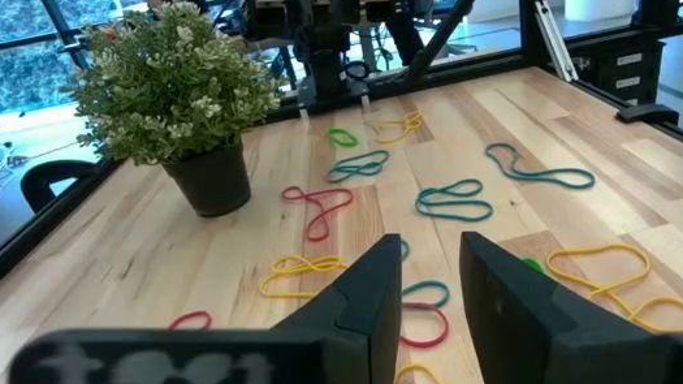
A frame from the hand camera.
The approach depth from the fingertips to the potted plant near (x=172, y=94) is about 28.6 centimetres.
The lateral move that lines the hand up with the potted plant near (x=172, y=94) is 21.4 centimetres to the left.
